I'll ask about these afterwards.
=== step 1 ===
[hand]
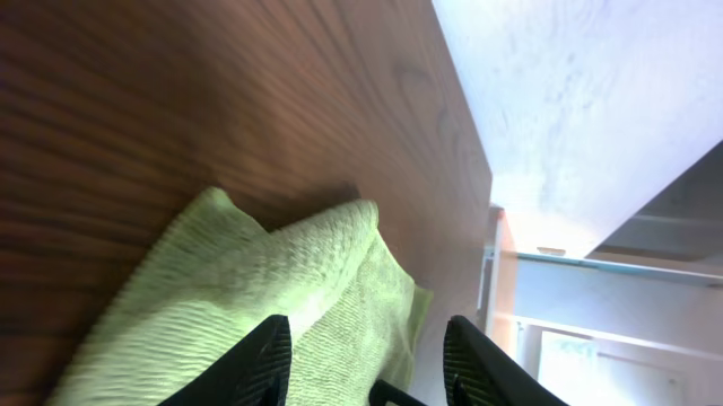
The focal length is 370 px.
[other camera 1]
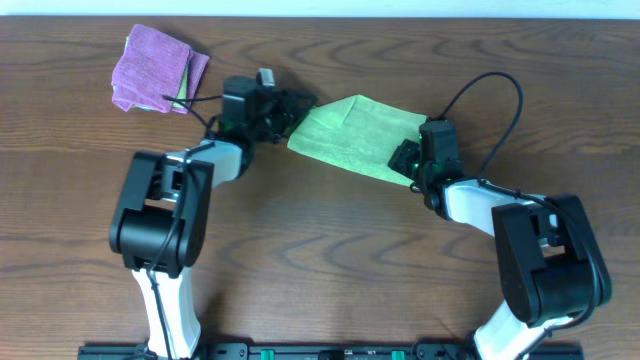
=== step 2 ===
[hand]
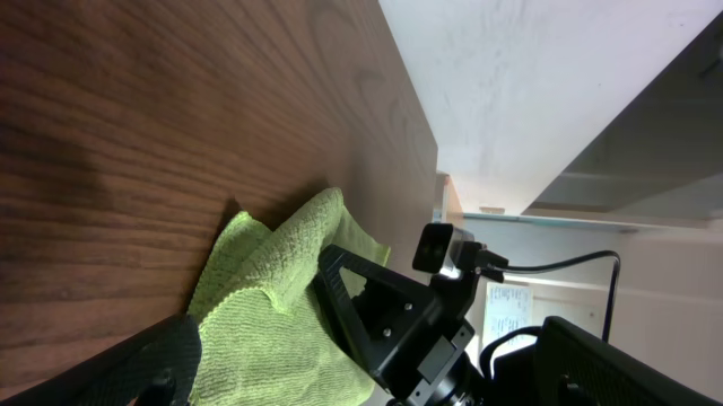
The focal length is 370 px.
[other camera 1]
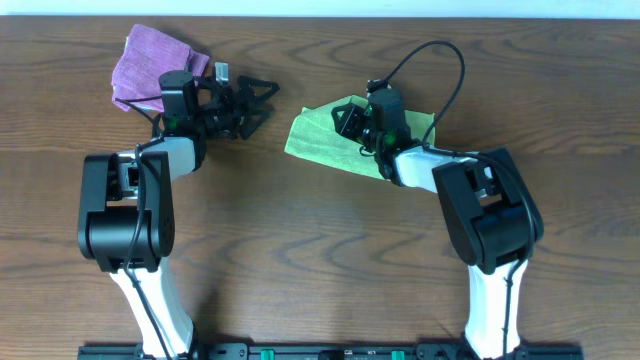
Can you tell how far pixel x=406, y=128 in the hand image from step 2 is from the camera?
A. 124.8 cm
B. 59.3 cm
B
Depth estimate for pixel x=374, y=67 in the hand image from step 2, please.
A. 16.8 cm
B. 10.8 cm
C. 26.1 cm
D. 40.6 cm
D
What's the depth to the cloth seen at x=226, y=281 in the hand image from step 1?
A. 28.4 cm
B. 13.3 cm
B
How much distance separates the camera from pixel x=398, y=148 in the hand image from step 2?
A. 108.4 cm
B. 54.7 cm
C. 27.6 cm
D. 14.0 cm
B
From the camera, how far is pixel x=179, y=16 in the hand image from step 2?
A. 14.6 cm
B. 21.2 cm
A
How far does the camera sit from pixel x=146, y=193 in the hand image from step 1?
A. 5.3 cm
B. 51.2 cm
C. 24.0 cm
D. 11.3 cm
D
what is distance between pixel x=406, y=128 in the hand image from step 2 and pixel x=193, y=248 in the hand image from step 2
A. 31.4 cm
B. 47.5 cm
B
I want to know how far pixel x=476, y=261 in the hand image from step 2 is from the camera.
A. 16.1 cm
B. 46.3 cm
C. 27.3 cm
C
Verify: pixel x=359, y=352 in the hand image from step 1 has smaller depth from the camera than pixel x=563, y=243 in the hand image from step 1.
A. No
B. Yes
B
